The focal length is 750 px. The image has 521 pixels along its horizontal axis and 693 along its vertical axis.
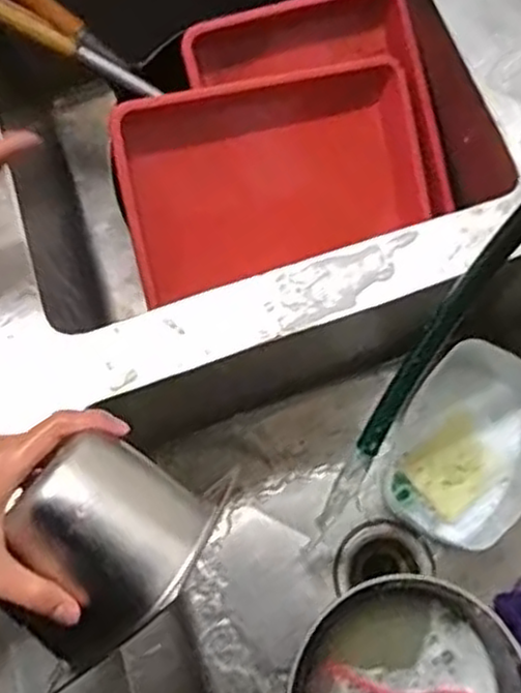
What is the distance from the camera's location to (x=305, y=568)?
90.5cm

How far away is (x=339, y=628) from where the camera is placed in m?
0.88

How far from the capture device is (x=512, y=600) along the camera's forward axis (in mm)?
880

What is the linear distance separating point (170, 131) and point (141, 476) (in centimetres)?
42.7

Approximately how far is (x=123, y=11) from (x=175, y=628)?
0.72m

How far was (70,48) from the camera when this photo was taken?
0.80 m

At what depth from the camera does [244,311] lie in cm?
66.4

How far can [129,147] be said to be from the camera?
77.4cm

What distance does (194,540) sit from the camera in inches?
18.88

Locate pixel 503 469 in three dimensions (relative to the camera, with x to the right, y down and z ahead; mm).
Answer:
(269, 131, 836)

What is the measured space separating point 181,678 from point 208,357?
42.0cm

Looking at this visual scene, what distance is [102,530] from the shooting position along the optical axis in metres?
0.46

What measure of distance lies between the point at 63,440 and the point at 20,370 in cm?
20.3

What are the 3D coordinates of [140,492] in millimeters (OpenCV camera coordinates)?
(-71, 85, 483)

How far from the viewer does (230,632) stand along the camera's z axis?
89.7 centimetres

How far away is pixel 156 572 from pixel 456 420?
48.1 cm

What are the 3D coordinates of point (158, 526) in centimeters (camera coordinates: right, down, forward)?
(-5.8, 10.4, 47.5)
